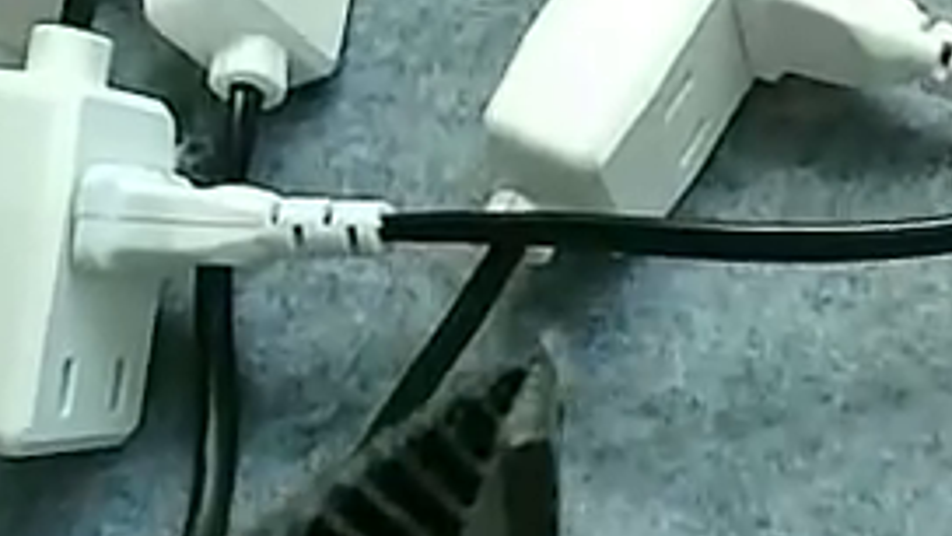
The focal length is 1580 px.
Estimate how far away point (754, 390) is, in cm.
20.3
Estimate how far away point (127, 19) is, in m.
0.256
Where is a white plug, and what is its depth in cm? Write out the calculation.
Position in the image: (26, 355)
Opposite edges: (7, 453), (83, 33)
Size in pixels = √((83 - 7)² + (453 - 33)²) = 427 px
Real size ≈ 5.5 cm
Distance from the camera = focal length · real size / size in pixels = 1580 · 5.5 / 427 = 20.4 cm
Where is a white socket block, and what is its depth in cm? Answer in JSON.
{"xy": [624, 85], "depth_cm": 19.8}
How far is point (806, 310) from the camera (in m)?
0.207
